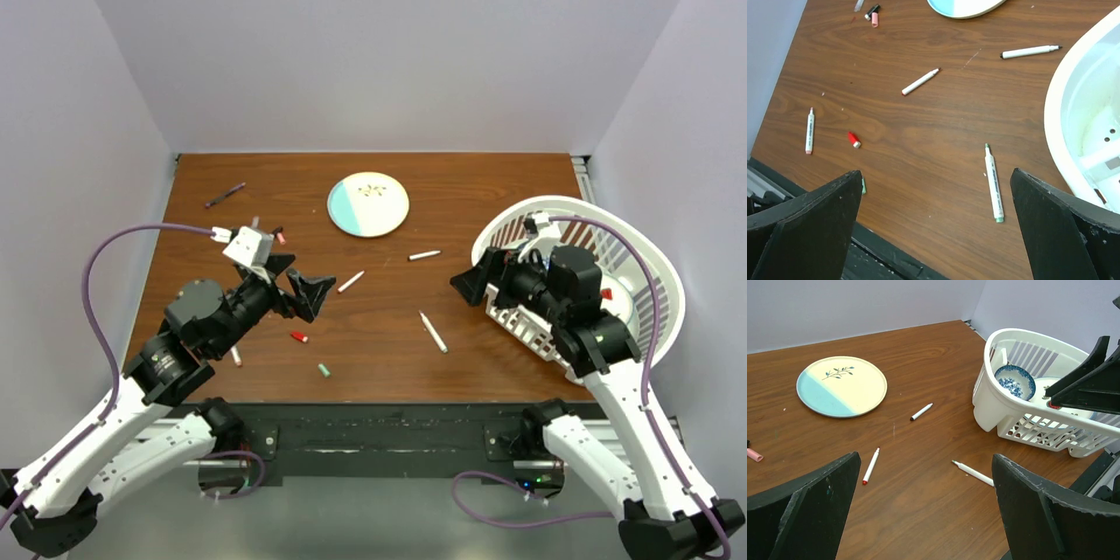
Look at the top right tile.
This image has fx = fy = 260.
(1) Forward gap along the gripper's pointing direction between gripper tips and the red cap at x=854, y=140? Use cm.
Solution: 25.0 cm or so.
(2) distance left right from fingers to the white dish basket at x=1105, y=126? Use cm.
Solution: Looks like 19.9 cm to the right.
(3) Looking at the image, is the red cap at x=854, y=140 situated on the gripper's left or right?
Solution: My answer: left.
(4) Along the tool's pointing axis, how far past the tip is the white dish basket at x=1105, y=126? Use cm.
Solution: Approx. 12.8 cm.
